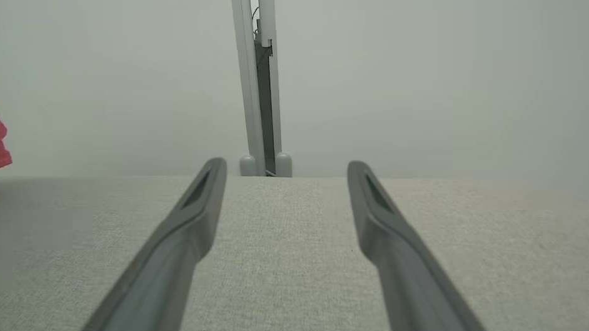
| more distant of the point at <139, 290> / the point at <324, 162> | The point at <324, 162>. |
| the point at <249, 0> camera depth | 616 mm. |
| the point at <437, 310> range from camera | 60 mm. |
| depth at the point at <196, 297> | 220 mm. |
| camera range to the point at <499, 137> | 687 mm. |
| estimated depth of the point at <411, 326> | 60 mm. |
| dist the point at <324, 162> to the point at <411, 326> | 692 mm. |
